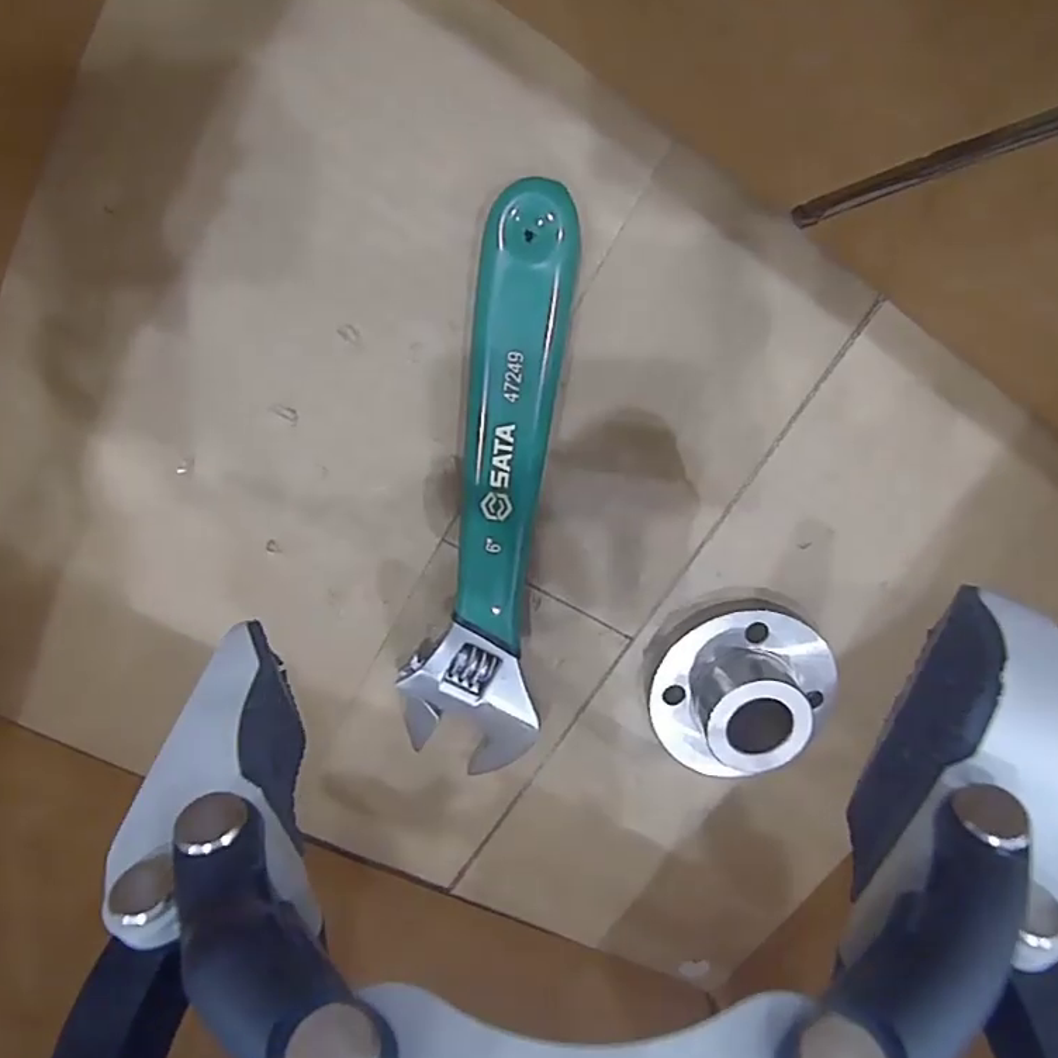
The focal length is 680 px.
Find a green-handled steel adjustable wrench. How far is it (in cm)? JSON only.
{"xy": [467, 670], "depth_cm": 19.1}
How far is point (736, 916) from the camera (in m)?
0.243
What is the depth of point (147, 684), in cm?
18.9
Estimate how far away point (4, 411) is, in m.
0.160
